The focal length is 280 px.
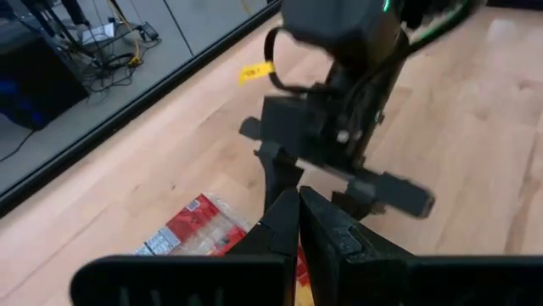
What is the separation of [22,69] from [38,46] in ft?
0.674

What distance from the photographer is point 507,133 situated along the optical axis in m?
0.316

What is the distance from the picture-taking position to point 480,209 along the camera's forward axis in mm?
264

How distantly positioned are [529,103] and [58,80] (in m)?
2.808

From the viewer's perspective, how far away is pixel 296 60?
0.487 metres

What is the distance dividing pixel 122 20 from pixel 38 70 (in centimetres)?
111.5

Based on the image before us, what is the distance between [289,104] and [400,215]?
6.76 inches

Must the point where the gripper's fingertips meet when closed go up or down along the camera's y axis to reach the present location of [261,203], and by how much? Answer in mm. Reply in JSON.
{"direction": "down", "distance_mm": 34}

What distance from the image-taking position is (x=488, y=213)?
0.261 m

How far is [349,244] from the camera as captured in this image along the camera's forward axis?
64mm

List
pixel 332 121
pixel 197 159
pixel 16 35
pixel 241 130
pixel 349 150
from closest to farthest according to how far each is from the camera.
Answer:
pixel 332 121 → pixel 349 150 → pixel 241 130 → pixel 197 159 → pixel 16 35

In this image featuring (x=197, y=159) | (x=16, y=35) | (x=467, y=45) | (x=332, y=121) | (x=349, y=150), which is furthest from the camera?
(x=16, y=35)

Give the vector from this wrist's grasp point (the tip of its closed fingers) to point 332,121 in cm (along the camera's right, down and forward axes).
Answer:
(2.9, -4.1, 7.3)

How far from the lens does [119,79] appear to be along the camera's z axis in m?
2.436

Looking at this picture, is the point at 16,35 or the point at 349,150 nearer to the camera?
the point at 349,150

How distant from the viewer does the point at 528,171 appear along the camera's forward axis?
0.927 ft

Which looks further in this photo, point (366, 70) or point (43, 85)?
point (43, 85)

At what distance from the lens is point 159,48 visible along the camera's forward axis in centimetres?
269.4

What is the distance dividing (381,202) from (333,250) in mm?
140

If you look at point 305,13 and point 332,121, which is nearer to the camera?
point 305,13

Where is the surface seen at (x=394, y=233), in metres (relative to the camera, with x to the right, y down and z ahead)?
(0.117, 0.075, 0.264)

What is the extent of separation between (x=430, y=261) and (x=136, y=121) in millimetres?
483

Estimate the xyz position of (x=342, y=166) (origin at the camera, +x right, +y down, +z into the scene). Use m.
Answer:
(0.054, 0.008, 0.215)

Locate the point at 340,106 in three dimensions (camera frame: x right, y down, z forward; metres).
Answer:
(0.045, -0.033, 0.187)

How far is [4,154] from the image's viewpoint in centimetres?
199.1

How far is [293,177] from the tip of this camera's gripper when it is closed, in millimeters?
161

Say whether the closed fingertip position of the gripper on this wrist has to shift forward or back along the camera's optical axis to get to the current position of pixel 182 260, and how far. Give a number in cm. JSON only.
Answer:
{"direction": "back", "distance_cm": 7.5}
